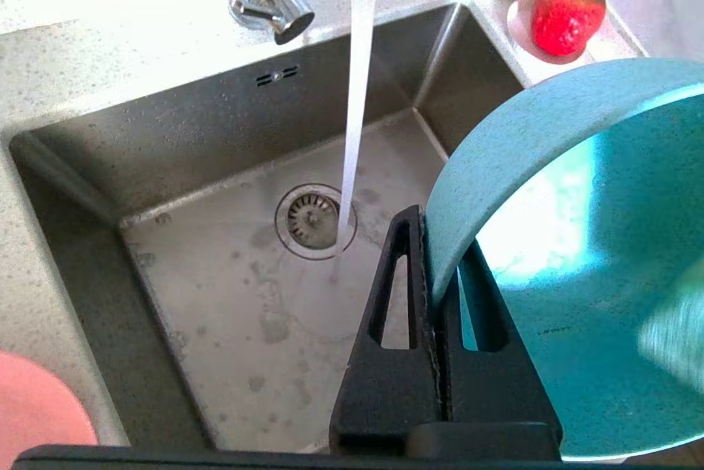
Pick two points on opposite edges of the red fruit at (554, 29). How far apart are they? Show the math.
Physical size: about 7.7 cm
Edge pixels: (530, 29), (599, 29)
Size in the image = 599 - 530 = 69 px
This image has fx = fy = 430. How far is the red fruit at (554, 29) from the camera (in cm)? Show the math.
Depth = focal length * physical size / size in the image = 430 * 7.7 / 69 = 48.0 cm
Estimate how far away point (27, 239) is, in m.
0.329
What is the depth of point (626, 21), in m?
0.540
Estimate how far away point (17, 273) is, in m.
0.318
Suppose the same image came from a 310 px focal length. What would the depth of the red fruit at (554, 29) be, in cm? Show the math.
Depth = focal length * physical size / size in the image = 310 * 7.7 / 69 = 34.6 cm
